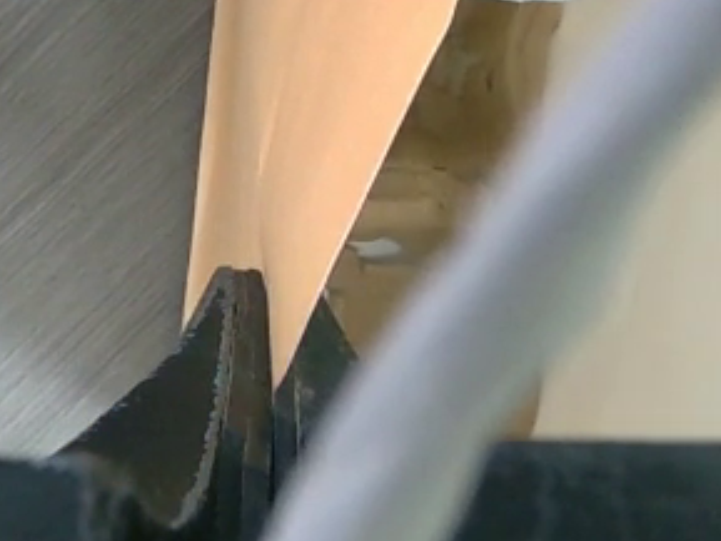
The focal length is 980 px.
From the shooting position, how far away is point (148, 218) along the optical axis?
1.195ft

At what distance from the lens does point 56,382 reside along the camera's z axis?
1.204 ft

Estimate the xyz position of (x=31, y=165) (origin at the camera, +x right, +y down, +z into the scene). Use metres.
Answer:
(-0.119, -0.038, 0.346)

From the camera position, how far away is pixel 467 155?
0.339 m

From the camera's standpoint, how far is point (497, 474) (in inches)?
1.39

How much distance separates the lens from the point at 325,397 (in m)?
0.094

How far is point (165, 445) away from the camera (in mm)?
82

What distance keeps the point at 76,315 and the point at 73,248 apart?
26 millimetres

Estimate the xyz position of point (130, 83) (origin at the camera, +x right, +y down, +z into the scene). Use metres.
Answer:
(-0.084, -0.069, 0.351)

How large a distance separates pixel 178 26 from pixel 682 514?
1.118ft

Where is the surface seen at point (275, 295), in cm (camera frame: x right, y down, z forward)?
(-1.1, 0.3, 13.0)

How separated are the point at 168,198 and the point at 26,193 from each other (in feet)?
0.171

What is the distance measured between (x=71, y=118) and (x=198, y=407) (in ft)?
0.916

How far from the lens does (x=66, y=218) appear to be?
35.4 centimetres

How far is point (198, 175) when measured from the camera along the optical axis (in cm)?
36.6

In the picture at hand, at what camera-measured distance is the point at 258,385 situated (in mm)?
99

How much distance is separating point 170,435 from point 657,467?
5.7cm
